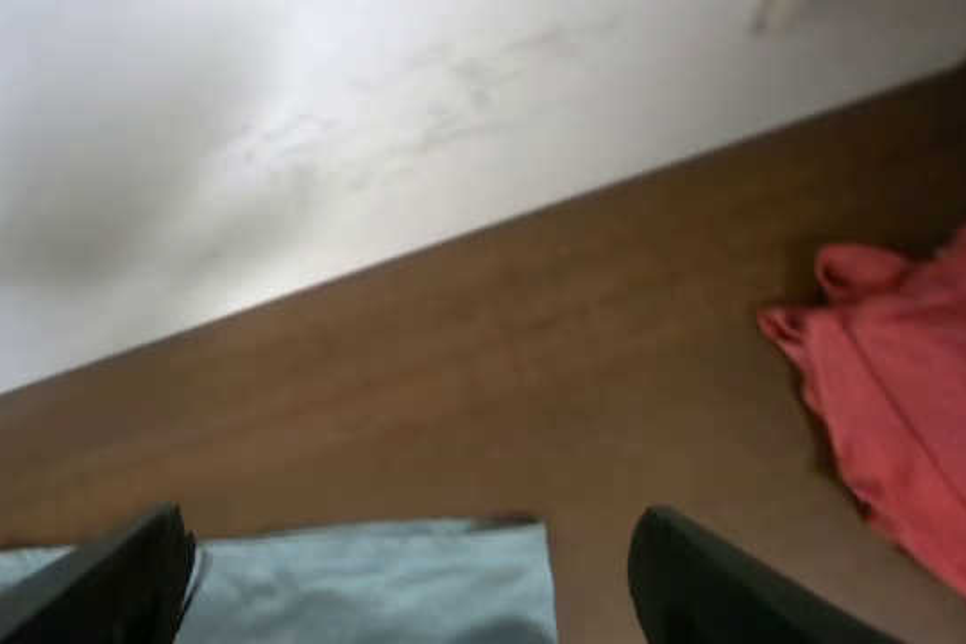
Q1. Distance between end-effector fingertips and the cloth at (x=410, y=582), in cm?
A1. Roughly 37.4 cm.

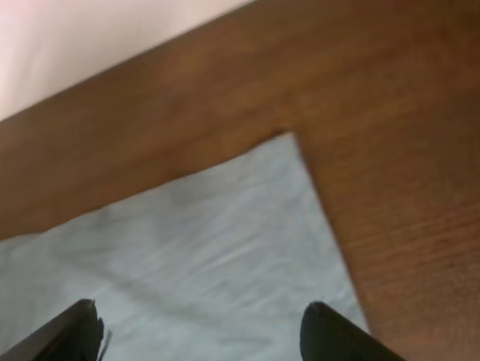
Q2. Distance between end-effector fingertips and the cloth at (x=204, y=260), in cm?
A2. Roughly 15.8 cm.

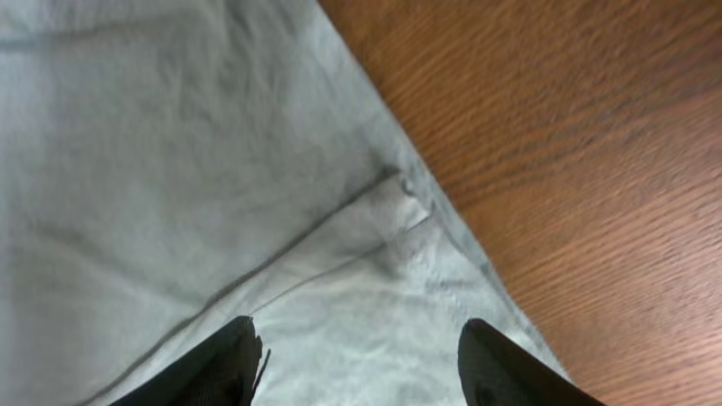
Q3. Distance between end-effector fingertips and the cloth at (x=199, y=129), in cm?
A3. Roughly 14.2 cm.

